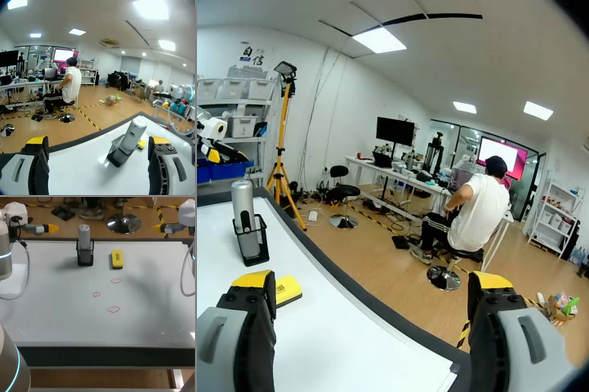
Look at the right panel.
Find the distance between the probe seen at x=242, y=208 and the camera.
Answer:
0.251 meters
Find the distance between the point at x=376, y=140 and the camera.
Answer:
3.740 meters
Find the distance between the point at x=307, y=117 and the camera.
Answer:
2.262 meters
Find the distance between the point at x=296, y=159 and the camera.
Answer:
2.351 meters
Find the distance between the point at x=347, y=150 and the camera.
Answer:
3.144 meters
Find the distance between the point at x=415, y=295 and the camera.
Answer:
1.262 meters
